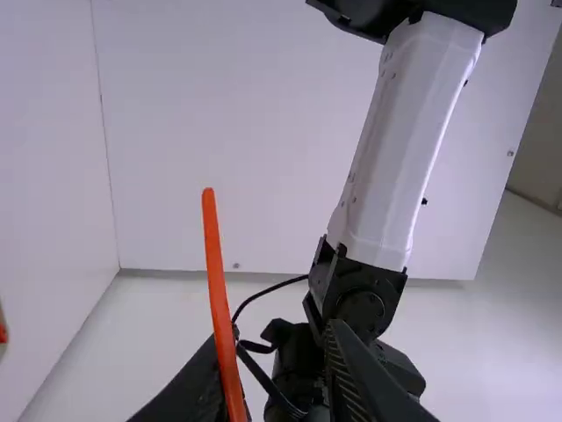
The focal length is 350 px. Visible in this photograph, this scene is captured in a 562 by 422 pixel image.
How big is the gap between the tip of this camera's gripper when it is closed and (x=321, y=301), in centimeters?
17.6

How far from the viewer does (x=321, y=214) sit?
0.883m

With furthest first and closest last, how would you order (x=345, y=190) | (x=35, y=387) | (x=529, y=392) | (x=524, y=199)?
(x=524, y=199), (x=529, y=392), (x=35, y=387), (x=345, y=190)

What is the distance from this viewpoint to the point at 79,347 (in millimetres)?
674

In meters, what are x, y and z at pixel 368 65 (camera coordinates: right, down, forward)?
(0.188, -0.325, 0.746)

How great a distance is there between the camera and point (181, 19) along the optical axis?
0.684 meters

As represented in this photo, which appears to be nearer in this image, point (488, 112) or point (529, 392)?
point (529, 392)

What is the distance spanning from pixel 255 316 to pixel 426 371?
0.383 metres

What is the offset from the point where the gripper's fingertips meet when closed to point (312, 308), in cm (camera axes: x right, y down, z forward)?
(2.6, 4.8, 21.3)

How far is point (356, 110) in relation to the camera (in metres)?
0.782

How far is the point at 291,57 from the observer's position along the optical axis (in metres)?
0.728

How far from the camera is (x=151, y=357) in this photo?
674 millimetres

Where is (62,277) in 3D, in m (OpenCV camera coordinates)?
(-0.394, 0.112, 0.613)

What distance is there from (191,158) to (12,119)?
37.1 cm

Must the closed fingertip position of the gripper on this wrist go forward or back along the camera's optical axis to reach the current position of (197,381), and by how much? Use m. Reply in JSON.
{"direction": "back", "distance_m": 0.032}

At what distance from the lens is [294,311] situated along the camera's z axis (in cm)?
84.8

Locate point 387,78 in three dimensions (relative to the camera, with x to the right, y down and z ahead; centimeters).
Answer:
(7.9, -10.2, 25.7)

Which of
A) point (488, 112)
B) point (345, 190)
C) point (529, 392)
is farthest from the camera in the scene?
point (488, 112)

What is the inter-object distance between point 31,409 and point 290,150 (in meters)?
0.678

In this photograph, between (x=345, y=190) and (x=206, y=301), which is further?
(x=206, y=301)

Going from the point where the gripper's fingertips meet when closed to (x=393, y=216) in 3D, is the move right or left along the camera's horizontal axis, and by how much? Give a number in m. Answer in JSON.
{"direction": "right", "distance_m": 0.081}

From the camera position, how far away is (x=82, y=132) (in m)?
0.651

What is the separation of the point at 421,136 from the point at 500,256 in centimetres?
120.2

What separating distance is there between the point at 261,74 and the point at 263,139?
0.140m

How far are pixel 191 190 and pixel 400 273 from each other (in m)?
0.654

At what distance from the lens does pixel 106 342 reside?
0.693 metres
